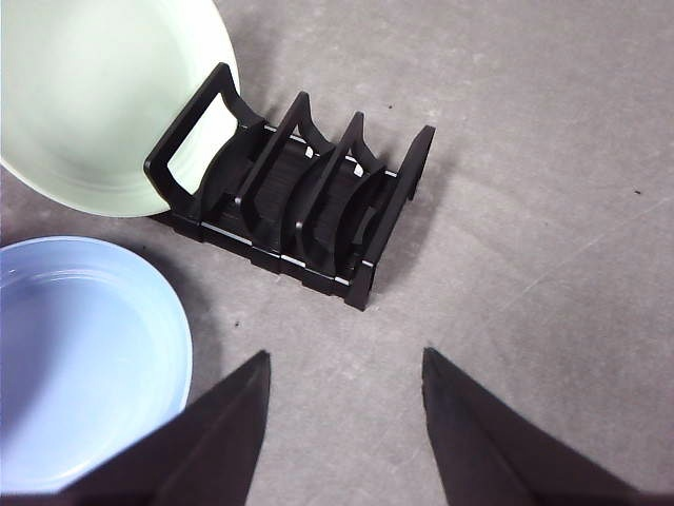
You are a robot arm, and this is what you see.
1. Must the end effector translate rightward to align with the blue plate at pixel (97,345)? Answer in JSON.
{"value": false}
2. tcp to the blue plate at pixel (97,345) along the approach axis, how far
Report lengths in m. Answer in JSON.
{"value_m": 0.182}
